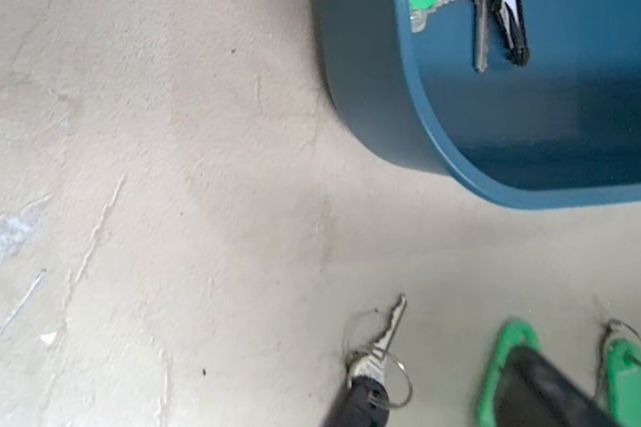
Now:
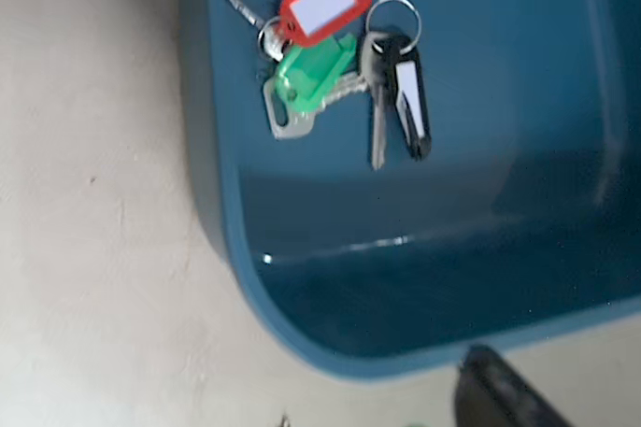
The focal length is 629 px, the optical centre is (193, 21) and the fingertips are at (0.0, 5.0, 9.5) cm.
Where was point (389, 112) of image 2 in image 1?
[492, 20]
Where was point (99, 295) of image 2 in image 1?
[238, 158]
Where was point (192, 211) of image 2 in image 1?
[320, 90]
